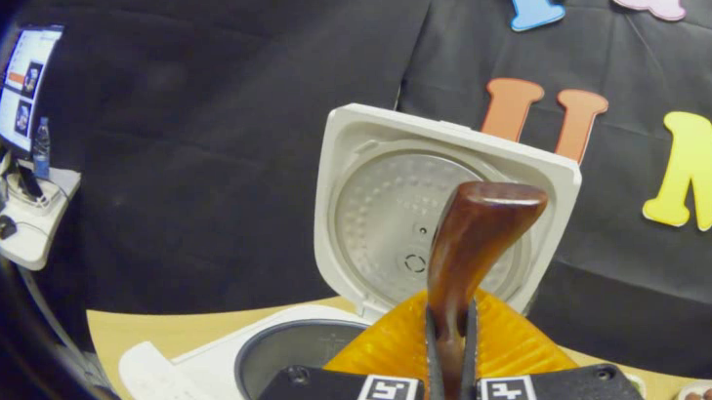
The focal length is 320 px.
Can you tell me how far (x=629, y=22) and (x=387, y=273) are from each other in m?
0.867

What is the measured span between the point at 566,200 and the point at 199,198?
755 millimetres

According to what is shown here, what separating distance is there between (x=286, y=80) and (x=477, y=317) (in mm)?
734

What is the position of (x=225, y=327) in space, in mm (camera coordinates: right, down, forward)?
(-217, 222, 415)

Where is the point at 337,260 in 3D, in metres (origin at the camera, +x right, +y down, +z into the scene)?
(-0.018, 0.060, 0.270)

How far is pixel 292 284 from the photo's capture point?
899mm

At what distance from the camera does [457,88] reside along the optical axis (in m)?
0.750

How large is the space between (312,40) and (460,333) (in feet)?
2.555

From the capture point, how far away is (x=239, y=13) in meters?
0.569

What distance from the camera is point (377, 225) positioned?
245 millimetres

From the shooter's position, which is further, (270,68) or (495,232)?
(270,68)

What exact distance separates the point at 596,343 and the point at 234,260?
91.7 cm

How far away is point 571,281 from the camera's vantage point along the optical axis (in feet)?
1.753

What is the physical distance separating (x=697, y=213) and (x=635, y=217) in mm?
160

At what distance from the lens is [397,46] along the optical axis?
78.3 centimetres

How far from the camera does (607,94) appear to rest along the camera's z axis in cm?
49.8

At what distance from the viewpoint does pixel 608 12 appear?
458 millimetres

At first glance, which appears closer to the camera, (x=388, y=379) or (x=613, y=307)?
(x=388, y=379)

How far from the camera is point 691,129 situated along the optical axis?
0.356 m

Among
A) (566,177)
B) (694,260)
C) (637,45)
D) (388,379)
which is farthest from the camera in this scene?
(637,45)

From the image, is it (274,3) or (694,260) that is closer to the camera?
(694,260)

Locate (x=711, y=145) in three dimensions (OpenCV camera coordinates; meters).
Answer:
(0.736, -0.108, 0.318)

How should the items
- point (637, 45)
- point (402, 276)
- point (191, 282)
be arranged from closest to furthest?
point (402, 276) → point (637, 45) → point (191, 282)
